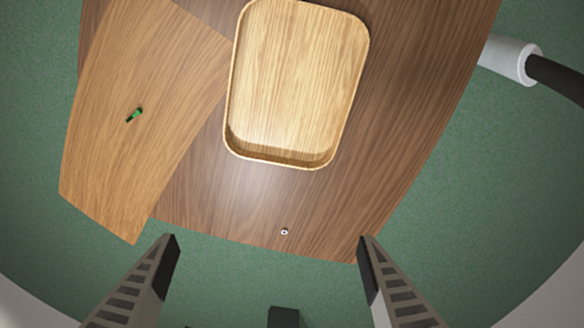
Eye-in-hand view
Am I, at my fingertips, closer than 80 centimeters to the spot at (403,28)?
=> yep
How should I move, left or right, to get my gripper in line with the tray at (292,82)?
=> right
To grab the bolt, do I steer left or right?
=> left
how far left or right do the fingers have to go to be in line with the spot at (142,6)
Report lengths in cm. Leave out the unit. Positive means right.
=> -21.8
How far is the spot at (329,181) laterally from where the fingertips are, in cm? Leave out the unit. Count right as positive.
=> +9.4
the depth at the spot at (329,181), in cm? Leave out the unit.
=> 50.4
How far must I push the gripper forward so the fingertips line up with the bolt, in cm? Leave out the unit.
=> 31.7
